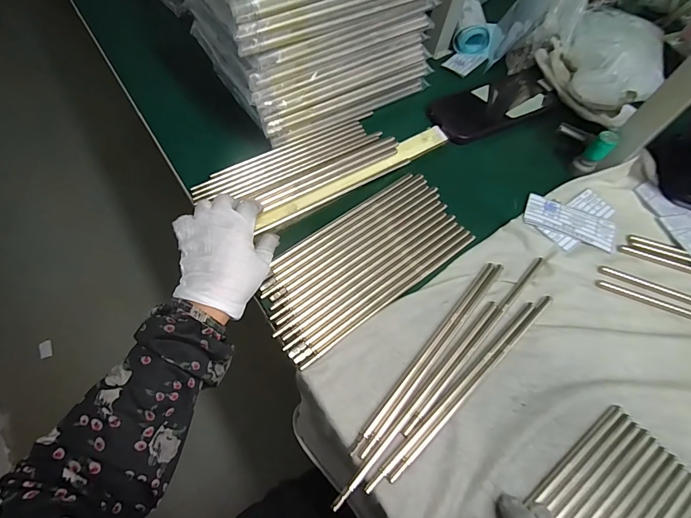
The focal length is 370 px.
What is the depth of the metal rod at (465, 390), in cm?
33.4
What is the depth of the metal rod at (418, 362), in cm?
34.8
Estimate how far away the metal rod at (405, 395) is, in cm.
32.7
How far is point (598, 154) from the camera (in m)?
0.42
